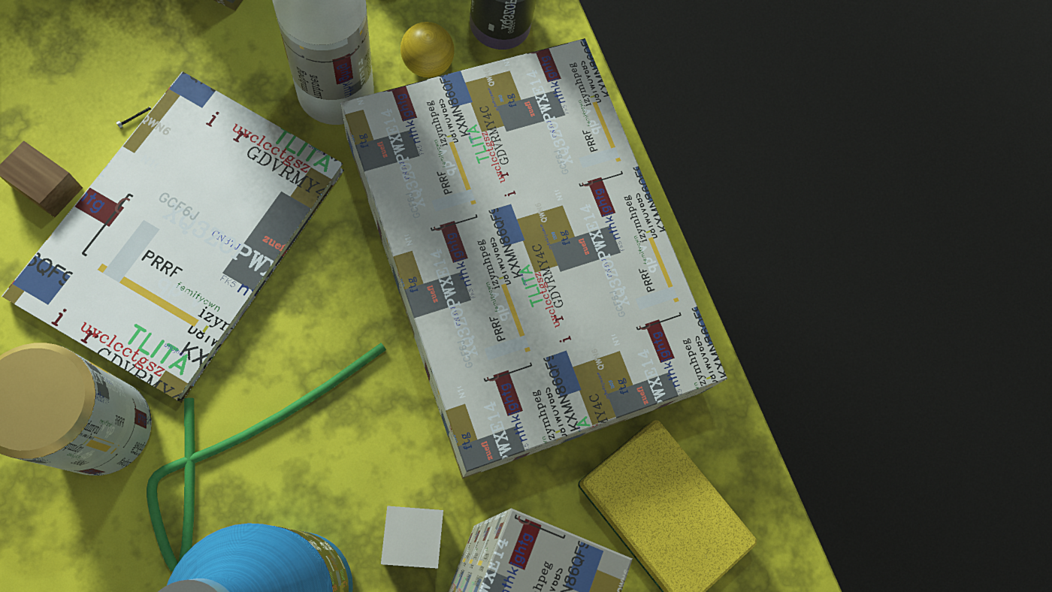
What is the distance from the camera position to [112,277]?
0.631 metres

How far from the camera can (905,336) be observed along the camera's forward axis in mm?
1486

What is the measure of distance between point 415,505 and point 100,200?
1.041 ft

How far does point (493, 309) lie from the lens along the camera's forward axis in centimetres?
61.1

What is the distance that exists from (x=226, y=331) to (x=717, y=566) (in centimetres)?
38.4

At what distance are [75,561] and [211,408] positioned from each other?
0.129 meters

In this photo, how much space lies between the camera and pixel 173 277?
2.087ft

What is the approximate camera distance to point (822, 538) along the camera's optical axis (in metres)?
1.376

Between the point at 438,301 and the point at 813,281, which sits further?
the point at 813,281

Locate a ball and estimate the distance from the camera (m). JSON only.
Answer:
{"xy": [427, 49], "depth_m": 0.681}

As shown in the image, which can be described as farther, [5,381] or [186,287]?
[186,287]

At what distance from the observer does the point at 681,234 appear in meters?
0.707

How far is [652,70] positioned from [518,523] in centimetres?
131.2

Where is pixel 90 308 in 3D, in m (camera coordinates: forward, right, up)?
(0.623, -0.305, -0.009)

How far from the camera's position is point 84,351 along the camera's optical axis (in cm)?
62.8

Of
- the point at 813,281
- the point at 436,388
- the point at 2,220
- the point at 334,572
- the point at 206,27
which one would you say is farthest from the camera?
the point at 813,281

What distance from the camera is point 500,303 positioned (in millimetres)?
613

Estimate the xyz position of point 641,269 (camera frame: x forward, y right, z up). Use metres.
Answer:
(0.632, 0.082, 0.019)
